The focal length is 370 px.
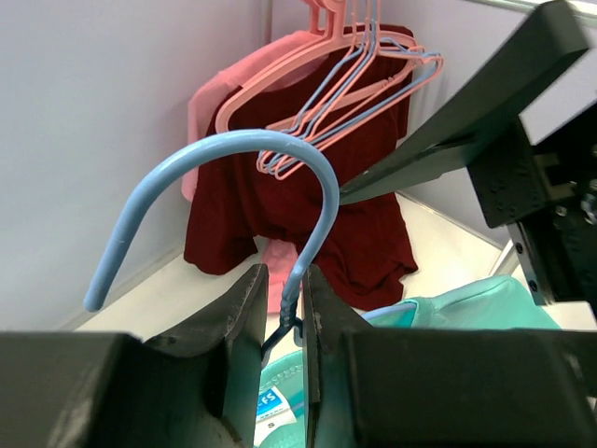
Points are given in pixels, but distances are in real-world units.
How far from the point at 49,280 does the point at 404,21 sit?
755mm

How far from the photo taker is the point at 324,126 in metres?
0.586

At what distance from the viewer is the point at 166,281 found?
0.681 m

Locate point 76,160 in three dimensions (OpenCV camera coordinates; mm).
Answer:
(-299, -95, 496)

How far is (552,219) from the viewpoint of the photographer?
0.171m

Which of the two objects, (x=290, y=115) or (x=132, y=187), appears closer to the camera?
(x=290, y=115)

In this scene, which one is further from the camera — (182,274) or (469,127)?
(182,274)

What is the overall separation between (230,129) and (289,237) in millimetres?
258

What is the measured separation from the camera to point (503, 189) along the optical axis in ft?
0.589

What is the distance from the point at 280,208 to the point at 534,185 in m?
0.493

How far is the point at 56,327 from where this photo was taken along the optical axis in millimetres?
617

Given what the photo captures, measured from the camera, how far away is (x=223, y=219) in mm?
601

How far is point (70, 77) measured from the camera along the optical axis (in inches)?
17.15

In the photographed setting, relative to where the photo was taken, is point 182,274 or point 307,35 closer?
point 307,35

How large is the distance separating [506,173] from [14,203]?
1.790 ft

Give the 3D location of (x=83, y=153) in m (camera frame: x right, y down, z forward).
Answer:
(-0.291, -0.105, 0.498)

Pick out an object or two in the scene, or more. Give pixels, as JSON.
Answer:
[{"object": "hanger", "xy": [233, 140]}]

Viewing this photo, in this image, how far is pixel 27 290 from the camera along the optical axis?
540 mm
